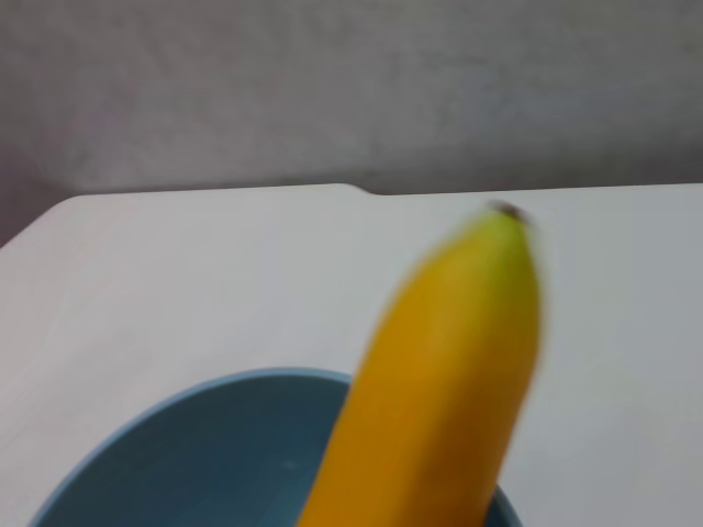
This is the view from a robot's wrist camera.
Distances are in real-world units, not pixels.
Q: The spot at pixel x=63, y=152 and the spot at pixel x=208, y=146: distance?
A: 21.4 centimeters
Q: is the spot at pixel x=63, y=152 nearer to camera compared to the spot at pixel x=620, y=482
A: No
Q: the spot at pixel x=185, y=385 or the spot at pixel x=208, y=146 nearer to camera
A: The spot at pixel x=185, y=385
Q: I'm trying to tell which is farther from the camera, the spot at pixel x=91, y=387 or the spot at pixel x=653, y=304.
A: The spot at pixel x=91, y=387
